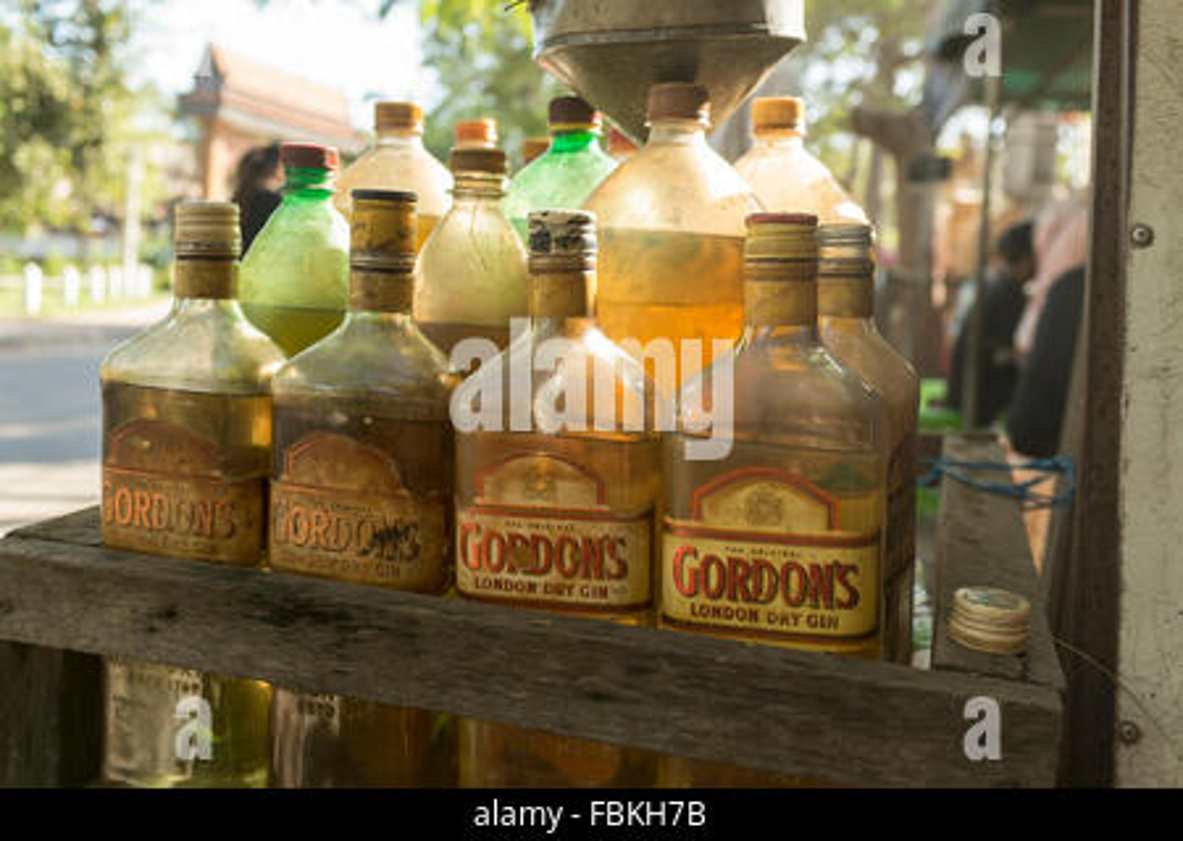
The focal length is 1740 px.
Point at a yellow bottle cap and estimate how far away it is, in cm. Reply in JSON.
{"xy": [989, 621], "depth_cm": 73.8}
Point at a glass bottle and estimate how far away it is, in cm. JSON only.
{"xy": [366, 495], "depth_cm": 77.7}
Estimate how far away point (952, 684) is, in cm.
69.1
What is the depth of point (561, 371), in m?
0.756
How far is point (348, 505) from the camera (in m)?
0.782
